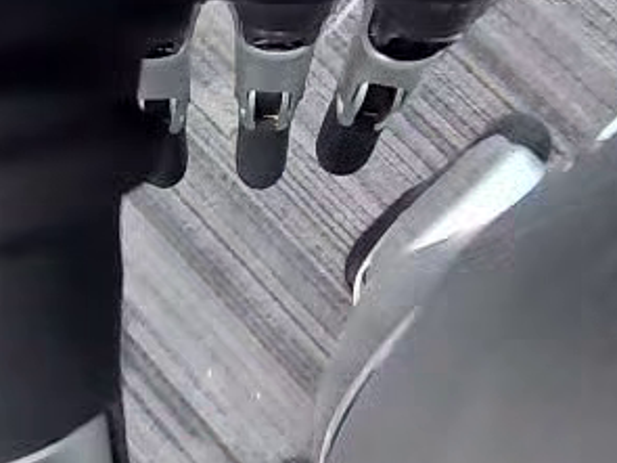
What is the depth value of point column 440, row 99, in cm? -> 61.7
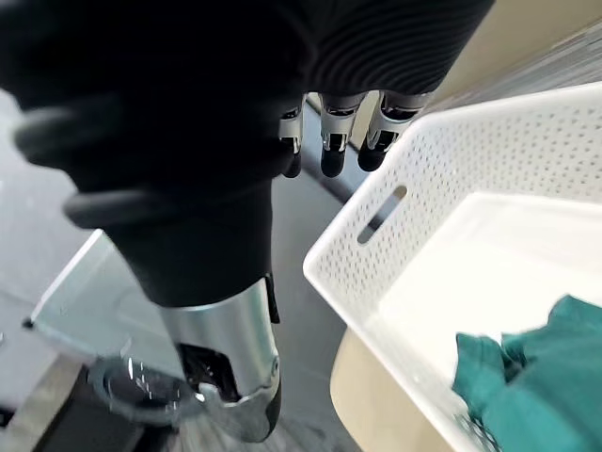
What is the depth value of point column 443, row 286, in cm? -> 37.8
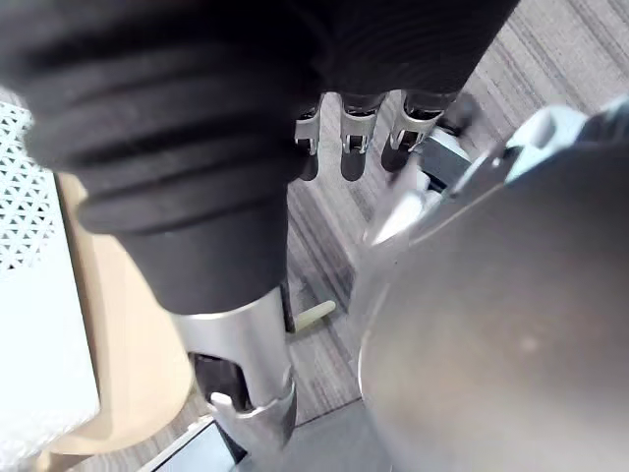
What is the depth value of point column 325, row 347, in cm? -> 65.4
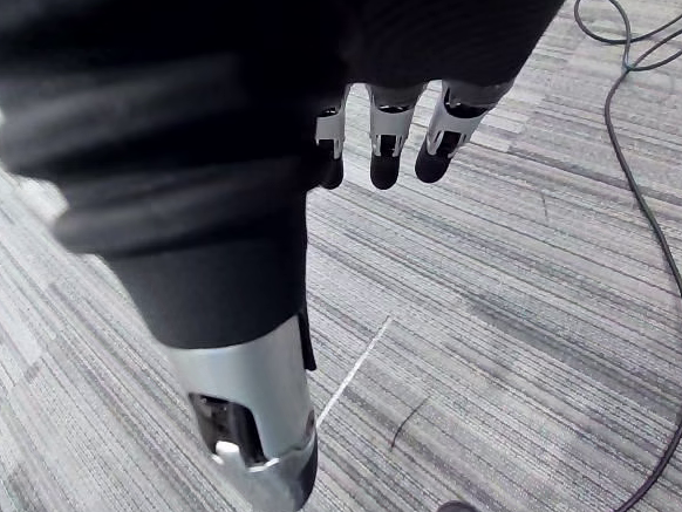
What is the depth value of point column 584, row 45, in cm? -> 64.5
